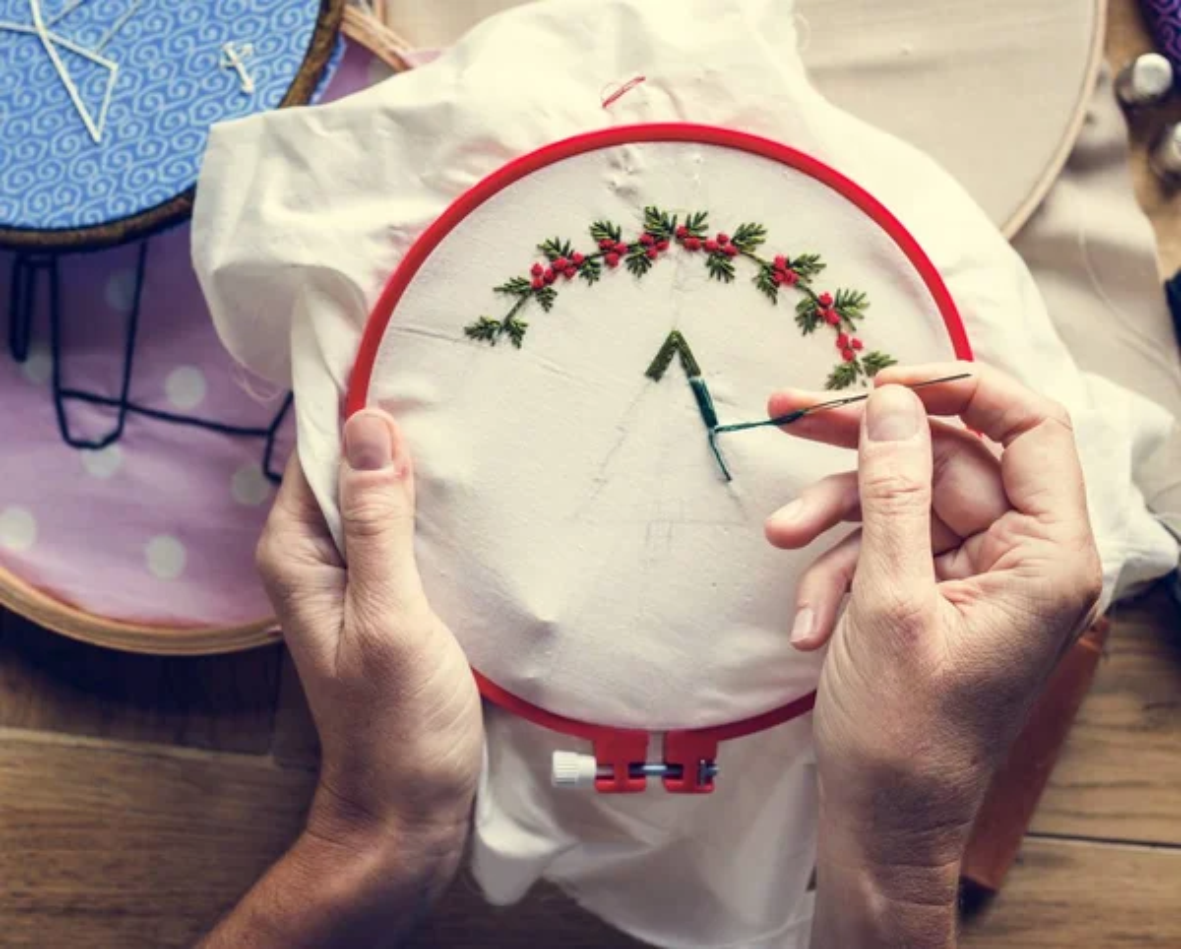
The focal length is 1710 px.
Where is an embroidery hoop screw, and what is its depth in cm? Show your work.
Position in the image: (591, 770)
Endpoints: (550, 772), (721, 770)
Size in pixels = √((721 − 550)² + (772 − 770)²) = 171 px
True size ≈ 4.9 cm
Depth = focal length × true size ÷ size in pixels = 1710 × 4.9 ÷ 171 = 49.0 cm
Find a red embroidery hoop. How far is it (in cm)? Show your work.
Position in the image: (605, 737)
Endpoints: (634, 790), (658, 123)
Size in pixels = √((658 − 634)² + (790 − 123)²) = 667 px
True size ≈ 19.2 cm
Depth = focal length × true size ÷ size in pixels = 1710 × 19.2 ÷ 667 = 49.2 cm
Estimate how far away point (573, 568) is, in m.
0.486
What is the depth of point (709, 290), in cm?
48.2
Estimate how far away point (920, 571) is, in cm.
45.3
